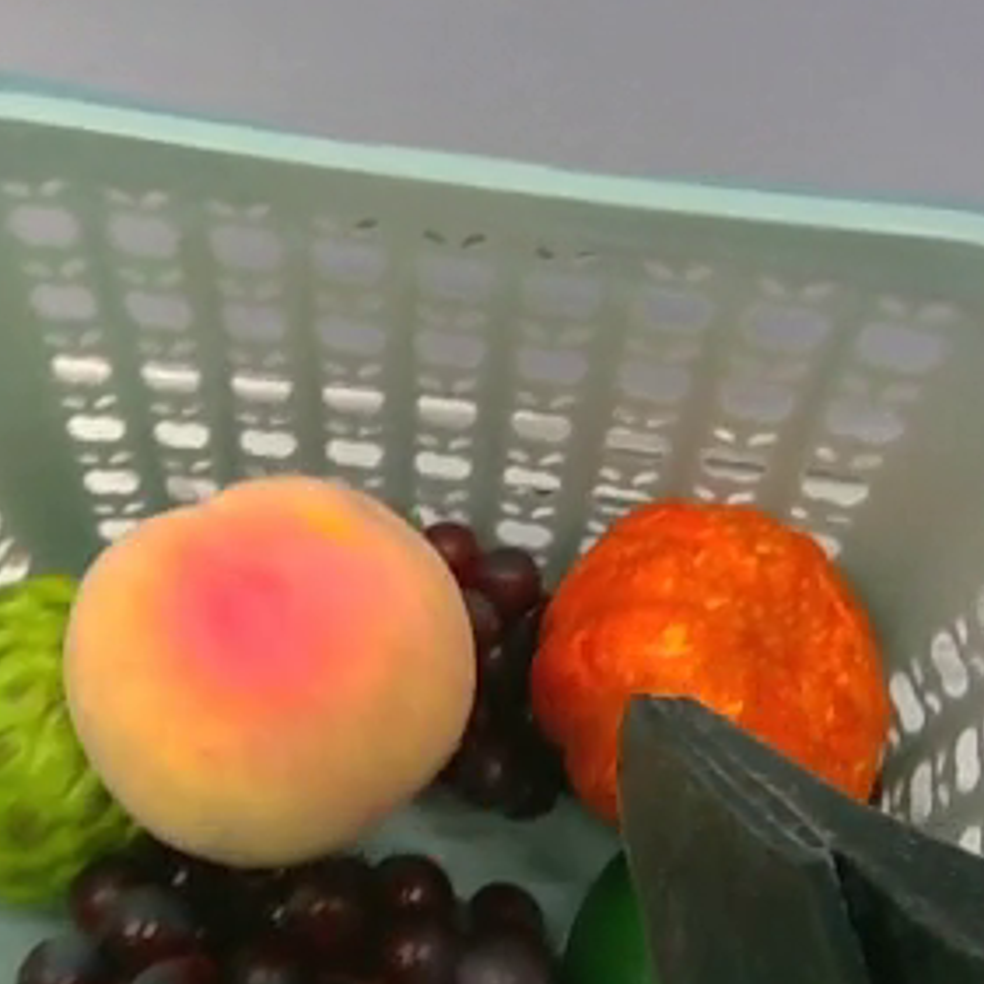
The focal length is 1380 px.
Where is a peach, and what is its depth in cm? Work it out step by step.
Pixel: (274, 667)
Edge pixels: (86, 747), (456, 599)
Size in the image = √((456 − 86)² + (747 − 599)²) = 399 px
Actual size ≈ 8.0 cm
Distance = focal length × actual size ÷ size in the image = 1380 × 8.0 ÷ 399 = 27.7 cm
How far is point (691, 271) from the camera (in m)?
0.26
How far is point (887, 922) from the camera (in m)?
0.09
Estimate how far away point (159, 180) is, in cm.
27.6
